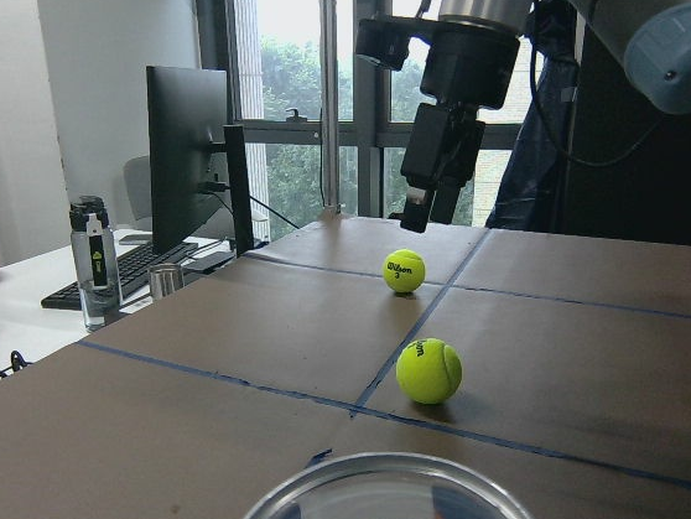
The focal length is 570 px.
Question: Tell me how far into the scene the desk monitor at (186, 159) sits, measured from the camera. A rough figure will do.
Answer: It's about 1097 millimetres away.

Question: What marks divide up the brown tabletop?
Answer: Blue tape lines

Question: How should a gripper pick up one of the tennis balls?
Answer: Grip it gently around its middle

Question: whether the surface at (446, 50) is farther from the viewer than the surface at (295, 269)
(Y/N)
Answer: N

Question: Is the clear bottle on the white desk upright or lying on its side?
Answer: Upright

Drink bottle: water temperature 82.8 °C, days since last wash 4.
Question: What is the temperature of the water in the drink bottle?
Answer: 82.8 °C

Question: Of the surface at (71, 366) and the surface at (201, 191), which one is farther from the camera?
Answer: I think the surface at (201, 191).

